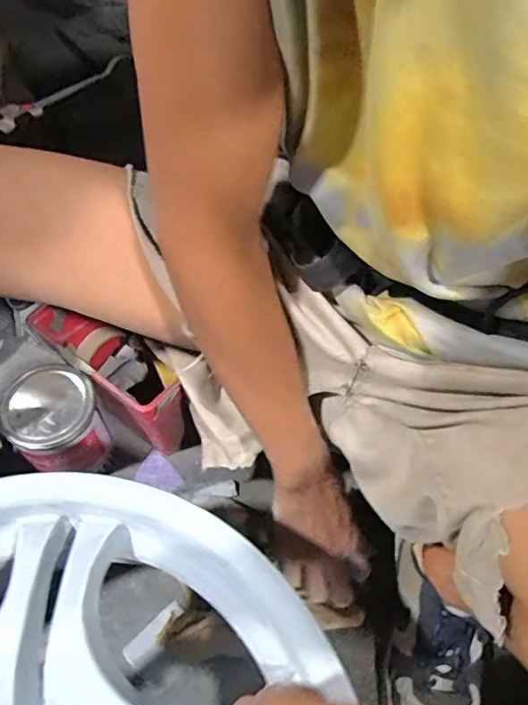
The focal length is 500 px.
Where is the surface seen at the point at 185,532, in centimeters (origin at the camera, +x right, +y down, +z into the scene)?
(-6.1, 14.0, 39.2)

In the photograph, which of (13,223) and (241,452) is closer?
(13,223)

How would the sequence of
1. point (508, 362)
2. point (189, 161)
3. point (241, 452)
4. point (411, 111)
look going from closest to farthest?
point (411, 111), point (189, 161), point (508, 362), point (241, 452)

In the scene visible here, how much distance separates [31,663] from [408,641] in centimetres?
35.0

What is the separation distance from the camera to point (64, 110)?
0.483 metres

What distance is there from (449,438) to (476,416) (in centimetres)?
2.8

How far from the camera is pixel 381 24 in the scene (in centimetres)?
19.6

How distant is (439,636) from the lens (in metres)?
0.483

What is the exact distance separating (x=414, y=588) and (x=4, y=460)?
495 mm

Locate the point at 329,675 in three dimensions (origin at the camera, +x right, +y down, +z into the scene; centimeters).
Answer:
(4.3, 21.5, 33.5)

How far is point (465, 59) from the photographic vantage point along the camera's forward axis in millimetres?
186

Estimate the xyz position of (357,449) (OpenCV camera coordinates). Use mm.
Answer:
(82, 85, 440)

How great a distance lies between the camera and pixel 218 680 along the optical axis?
0.525 meters

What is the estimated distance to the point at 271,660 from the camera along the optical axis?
1.234ft

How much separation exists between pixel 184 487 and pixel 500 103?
563mm

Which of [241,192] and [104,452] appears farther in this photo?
[104,452]

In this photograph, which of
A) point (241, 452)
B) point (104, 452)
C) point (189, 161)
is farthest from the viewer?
point (104, 452)

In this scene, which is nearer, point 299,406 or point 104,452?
point 299,406

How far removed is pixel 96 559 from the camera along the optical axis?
391 mm

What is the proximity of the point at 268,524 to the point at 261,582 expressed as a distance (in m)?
0.255

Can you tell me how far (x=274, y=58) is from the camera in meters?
0.241

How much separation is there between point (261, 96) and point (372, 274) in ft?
0.499

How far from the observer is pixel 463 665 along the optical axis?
0.504m
